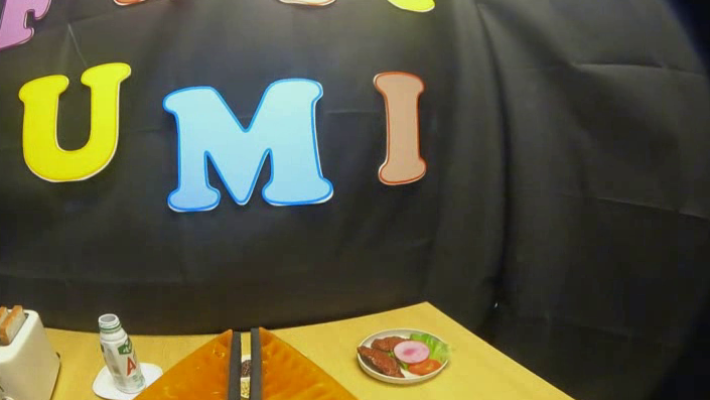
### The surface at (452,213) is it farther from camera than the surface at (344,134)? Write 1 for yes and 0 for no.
1

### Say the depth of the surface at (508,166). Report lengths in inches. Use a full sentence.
Measured from the camera, the surface at (508,166) is 38.1in away.

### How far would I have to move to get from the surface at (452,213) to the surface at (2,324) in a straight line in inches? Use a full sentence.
The distance of the surface at (452,213) from the surface at (2,324) is about 44.0in.

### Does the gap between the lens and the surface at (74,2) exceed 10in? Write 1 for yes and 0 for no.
1

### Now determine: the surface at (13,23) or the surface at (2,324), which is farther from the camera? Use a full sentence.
Comparing how far the surface at (13,23) and the surface at (2,324) are from the camera, the farther is the surface at (13,23).

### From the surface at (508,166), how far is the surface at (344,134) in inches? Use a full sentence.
The direct distance between the surface at (508,166) and the surface at (344,134) works out to 21.7in.

